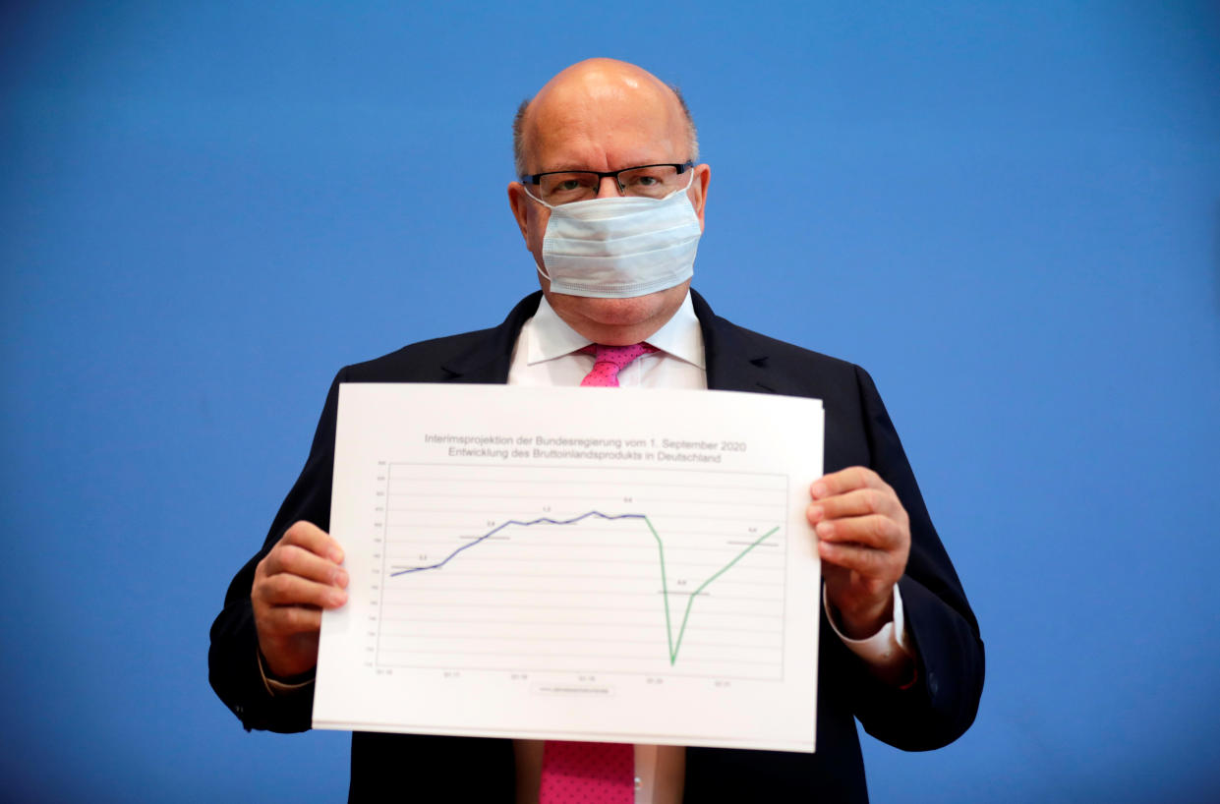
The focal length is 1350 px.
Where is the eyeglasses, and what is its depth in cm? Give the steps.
Location: (622, 178)
Endpoints: (522, 183), (693, 166)
Span in the image = √((693 - 522)² + (183 - 166)²) = 172 px
True span ≈ 15.0 cm
Depth = focal length · true span / span in the image = 1350 · 15.0 / 172 = 117.7 cm
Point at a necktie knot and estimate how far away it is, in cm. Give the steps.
Location: (611, 362)
Endpoints: (581, 380), (649, 344)
Span in the image = √((649 - 581)² + (380 - 344)²) = 77 px
True span ≈ 6.8 cm
Depth = focal length · true span / span in the image = 1350 · 6.8 / 77 = 119.2 cm
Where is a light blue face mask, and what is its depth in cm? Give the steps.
Location: (620, 246)
Endpoints: (542, 257), (702, 233)
Span in the image = √((702 - 542)² + (257 - 233)²) = 162 px
True span ≈ 13.9 cm
Depth = focal length · true span / span in the image = 1350 · 13.9 / 162 = 115.8 cm
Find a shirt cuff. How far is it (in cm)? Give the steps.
Location: (879, 641)
Endpoints: (826, 618), (909, 648)
Span in the image = √((909 - 826)² + (648 - 618)²) = 88 px
True span ≈ 6.6 cm
Depth = focal length · true span / span in the image = 1350 · 6.6 / 88 = 101.2 cm
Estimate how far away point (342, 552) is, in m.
0.97
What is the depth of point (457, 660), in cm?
96.2
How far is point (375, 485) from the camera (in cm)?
97.7
